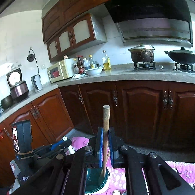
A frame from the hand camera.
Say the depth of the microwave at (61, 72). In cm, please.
126.7cm
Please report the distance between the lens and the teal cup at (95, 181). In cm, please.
19.1cm
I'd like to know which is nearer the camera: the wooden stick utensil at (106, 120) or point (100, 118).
The wooden stick utensil at (106, 120)
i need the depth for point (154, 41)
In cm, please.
76.3cm
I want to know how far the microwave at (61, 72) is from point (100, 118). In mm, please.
883mm
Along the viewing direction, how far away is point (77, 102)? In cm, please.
104.4cm
